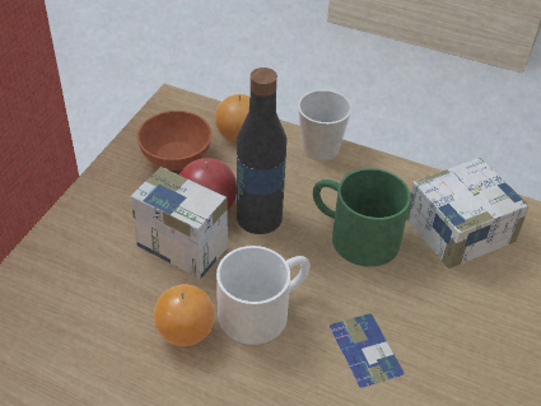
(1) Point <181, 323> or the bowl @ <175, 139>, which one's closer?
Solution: Closer: point <181, 323>
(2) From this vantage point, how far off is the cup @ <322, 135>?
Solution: The camera is 106.3 cm from the cup @ <322, 135>.
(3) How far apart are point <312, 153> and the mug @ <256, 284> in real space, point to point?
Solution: They're about 24.1 cm apart.
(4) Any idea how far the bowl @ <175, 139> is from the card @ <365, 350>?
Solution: Somewhere around 42.0 cm.
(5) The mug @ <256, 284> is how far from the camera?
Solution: The camera is 94.2 cm from the mug @ <256, 284>.
